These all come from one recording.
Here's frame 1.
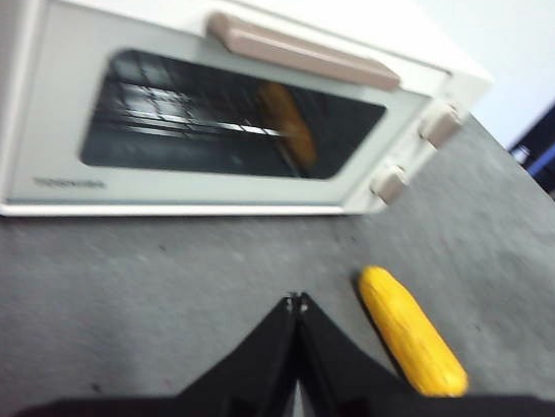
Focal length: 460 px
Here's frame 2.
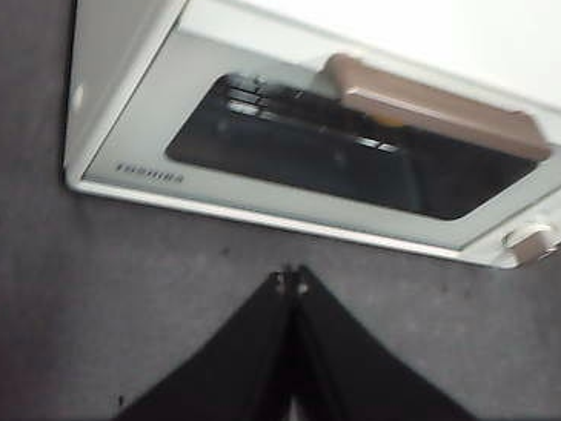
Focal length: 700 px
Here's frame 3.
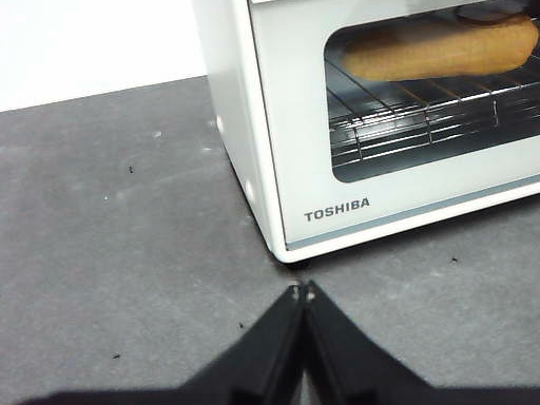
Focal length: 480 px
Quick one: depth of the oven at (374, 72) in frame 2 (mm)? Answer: About 324 millimeters.
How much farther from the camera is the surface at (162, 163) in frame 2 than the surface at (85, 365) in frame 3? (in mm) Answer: 118 millimeters.
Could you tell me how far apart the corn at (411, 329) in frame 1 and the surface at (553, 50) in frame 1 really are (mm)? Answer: About 1228 millimeters.
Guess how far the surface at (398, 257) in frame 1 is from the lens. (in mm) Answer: About 509 millimeters.
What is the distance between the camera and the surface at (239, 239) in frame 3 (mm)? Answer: About 356 millimeters.
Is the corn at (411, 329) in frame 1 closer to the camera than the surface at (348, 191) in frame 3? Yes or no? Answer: No.
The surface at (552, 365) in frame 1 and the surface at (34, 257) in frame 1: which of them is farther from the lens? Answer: The surface at (552, 365) in frame 1.
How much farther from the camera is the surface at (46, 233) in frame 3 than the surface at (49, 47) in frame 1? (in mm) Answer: 177 millimeters.
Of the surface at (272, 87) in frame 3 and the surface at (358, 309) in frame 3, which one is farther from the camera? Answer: The surface at (358, 309) in frame 3.
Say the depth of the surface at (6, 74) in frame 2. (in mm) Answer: About 446 millimeters.
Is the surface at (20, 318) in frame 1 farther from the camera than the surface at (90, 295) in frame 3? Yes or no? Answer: No.
